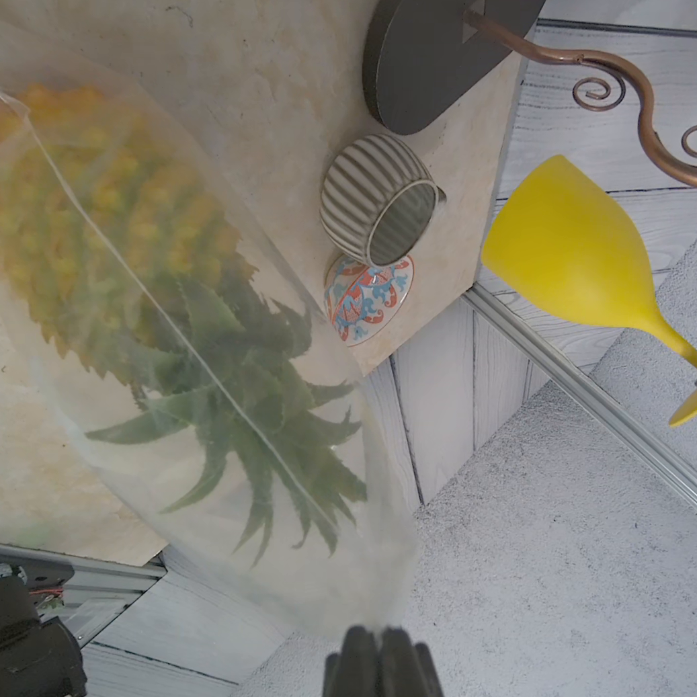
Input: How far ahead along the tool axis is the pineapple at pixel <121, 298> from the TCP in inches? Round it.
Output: about 4 inches
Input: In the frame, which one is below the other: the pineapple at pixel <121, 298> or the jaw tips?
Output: the jaw tips
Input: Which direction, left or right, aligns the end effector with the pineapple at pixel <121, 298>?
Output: left
